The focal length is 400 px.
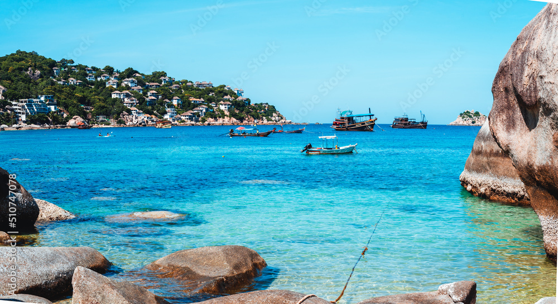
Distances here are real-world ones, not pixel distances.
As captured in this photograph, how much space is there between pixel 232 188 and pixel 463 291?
16945 mm

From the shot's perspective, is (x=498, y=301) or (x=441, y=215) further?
(x=441, y=215)

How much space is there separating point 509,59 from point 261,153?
40.4 m

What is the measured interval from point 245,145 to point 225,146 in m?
5.02

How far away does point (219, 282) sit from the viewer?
287 inches

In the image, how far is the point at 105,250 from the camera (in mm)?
10195

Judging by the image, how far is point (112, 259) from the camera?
9406 millimetres

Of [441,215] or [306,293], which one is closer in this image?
[306,293]

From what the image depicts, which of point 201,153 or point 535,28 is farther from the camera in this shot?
point 201,153

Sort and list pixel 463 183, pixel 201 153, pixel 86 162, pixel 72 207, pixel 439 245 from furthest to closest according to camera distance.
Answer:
1. pixel 201 153
2. pixel 86 162
3. pixel 463 183
4. pixel 72 207
5. pixel 439 245

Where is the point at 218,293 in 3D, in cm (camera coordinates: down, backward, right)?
(249, -708, -106)

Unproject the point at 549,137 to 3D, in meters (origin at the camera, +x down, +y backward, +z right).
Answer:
(-0.24, -6.87, 4.61)

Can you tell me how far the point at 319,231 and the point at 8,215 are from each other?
8.87 metres

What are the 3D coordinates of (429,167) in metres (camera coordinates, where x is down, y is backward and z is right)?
(1.19, -31.34, 11.70)

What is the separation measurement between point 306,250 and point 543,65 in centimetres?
643

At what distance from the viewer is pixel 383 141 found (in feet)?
245

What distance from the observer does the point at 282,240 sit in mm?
11195

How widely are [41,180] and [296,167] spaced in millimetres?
17413

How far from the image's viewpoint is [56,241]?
10.9m

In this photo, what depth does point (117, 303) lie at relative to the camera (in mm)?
5180

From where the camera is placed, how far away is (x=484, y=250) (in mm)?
10141

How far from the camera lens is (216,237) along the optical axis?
38.2 ft

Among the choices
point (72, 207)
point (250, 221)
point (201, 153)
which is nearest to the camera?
point (250, 221)
